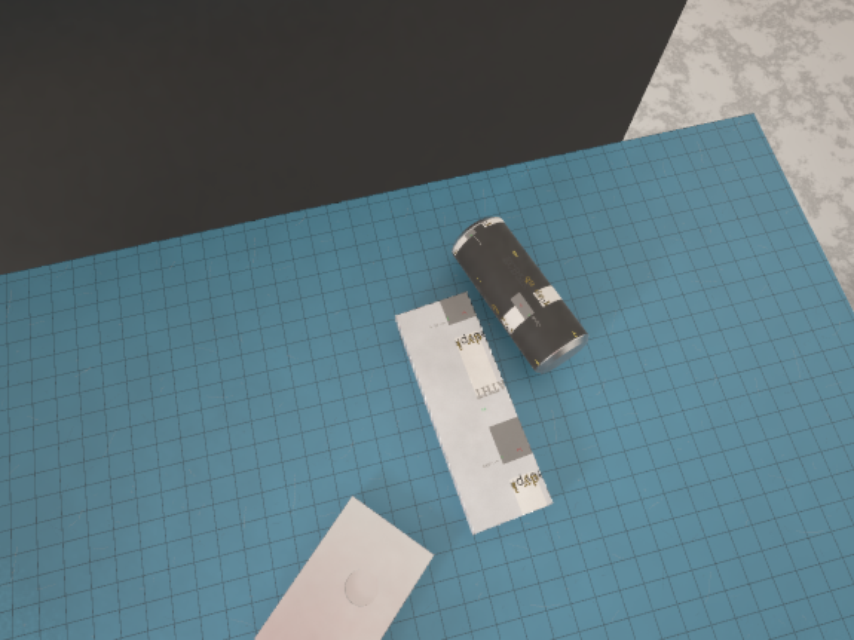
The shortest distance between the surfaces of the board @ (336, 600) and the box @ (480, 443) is 3 centimeters.
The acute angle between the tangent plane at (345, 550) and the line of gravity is 90°.
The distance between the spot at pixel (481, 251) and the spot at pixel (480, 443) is 16 centimeters.
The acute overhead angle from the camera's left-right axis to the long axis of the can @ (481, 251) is 58°.
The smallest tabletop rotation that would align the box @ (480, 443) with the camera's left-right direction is 70°.
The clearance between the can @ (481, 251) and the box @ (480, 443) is 1 centimeter.
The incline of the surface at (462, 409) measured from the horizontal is 0°.
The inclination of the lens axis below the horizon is 71°.
